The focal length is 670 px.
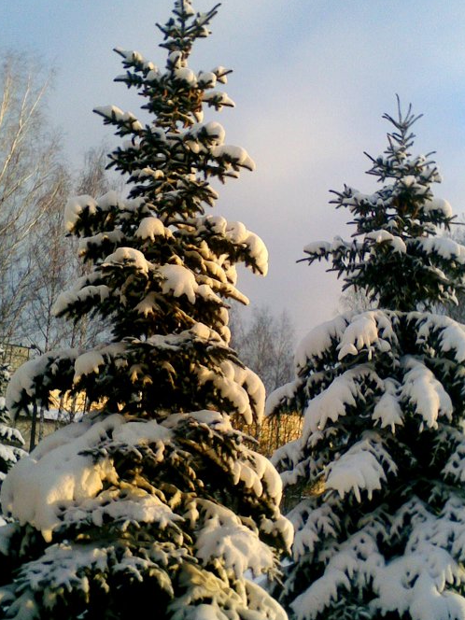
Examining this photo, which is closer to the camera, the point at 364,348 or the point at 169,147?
the point at 169,147

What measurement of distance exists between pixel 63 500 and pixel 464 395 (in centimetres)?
466

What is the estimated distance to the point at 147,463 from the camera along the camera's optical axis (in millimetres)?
4398

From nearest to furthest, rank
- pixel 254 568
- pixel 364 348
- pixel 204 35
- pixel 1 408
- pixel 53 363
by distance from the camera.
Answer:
1. pixel 254 568
2. pixel 53 363
3. pixel 204 35
4. pixel 364 348
5. pixel 1 408

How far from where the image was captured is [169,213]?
5.35m

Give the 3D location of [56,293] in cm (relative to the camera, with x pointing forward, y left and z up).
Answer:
(2229, 586, 54)

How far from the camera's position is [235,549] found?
4143 millimetres

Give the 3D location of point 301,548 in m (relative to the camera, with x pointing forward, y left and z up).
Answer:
(6.85, -0.70, -2.43)

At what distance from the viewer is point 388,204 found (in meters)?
8.38

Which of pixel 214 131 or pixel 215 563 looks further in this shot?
pixel 214 131

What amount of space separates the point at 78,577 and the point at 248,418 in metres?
1.72

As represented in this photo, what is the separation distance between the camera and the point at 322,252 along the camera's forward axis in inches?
322

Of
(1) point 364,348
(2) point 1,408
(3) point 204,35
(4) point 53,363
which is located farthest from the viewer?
(2) point 1,408

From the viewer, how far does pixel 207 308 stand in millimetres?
5264

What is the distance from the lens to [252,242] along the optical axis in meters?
5.30

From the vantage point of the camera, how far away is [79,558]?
12.5 ft

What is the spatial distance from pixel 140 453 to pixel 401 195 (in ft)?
17.6

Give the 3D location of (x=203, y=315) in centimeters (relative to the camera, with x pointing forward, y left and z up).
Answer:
(539, 24, -4)

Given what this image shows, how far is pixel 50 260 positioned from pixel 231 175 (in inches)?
712

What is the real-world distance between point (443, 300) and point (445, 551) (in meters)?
3.15

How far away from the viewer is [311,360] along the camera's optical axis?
7726mm

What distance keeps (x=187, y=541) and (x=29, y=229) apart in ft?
61.8
